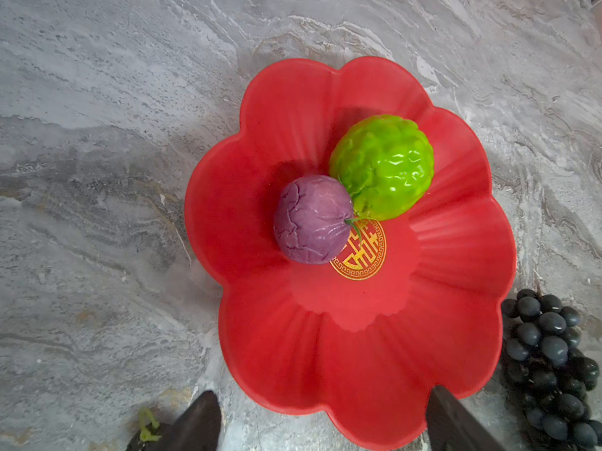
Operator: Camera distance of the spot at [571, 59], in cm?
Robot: It's 42.0 cm away.
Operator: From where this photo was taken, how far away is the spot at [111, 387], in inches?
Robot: That's 6.9 in.
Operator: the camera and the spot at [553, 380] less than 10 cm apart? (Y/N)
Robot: N
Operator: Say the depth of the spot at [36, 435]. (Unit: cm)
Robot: Roughly 16.1 cm.
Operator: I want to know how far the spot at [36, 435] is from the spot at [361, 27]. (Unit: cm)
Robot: Straight line: 38.5 cm.
